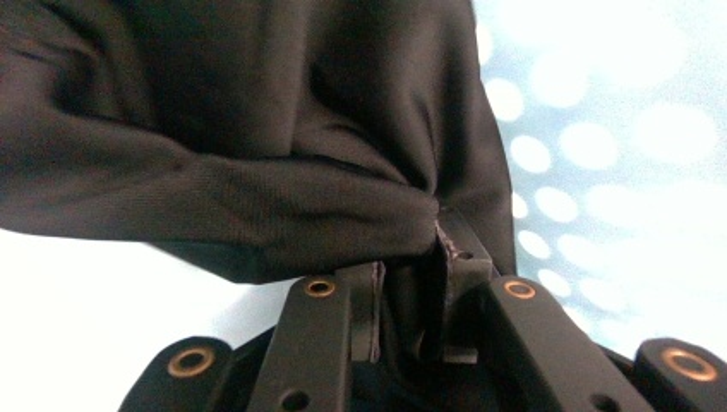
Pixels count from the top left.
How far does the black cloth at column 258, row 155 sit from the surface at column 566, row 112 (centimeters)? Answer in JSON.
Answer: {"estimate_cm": 12.8}
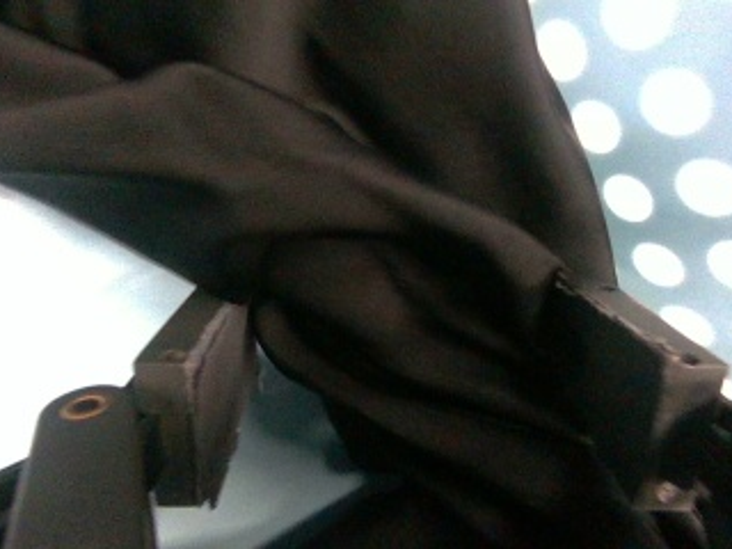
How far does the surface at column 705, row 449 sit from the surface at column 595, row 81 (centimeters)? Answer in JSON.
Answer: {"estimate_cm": 10.7}
